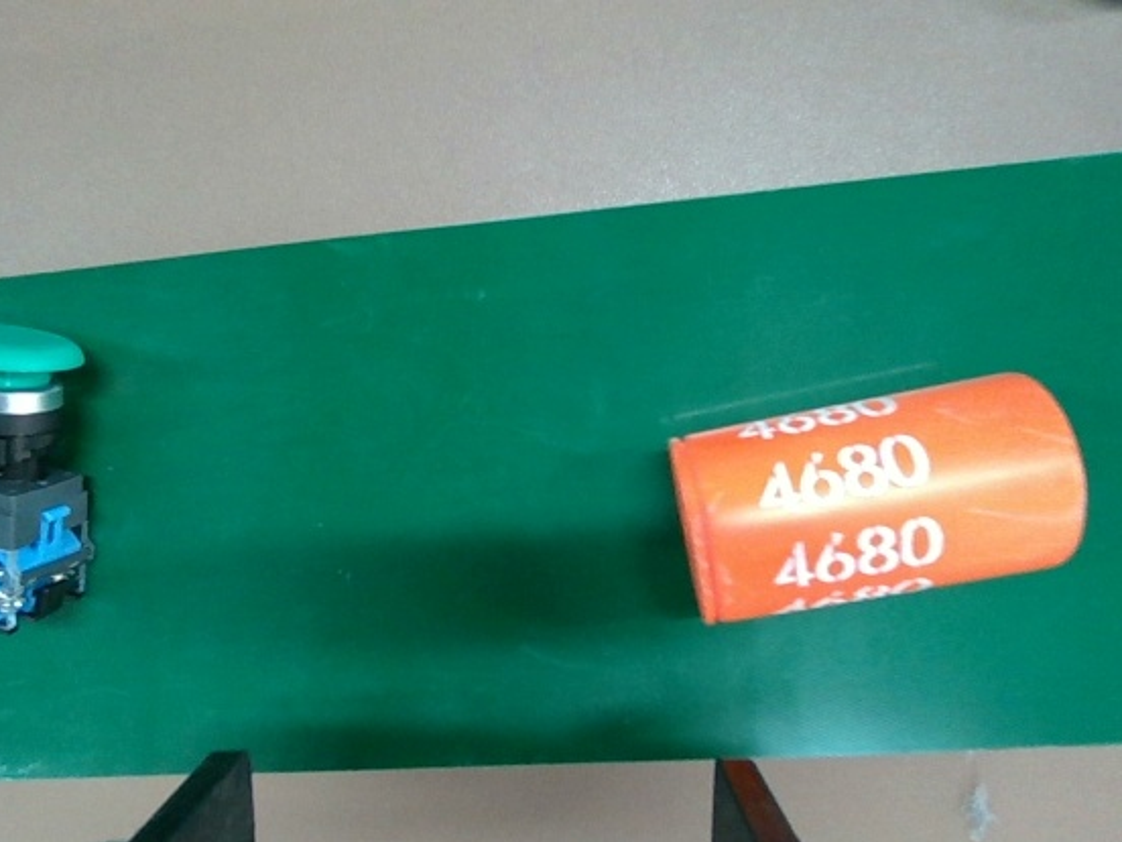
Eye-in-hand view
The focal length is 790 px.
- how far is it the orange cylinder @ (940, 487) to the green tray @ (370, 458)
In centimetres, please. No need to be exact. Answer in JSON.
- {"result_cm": 14}
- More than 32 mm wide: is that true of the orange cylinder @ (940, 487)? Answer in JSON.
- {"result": true}
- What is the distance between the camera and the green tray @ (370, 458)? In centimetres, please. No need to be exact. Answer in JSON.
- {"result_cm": 22}
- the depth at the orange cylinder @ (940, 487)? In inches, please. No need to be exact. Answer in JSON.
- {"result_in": 7}
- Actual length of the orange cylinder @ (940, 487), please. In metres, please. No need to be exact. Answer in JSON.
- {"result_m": 0.09}
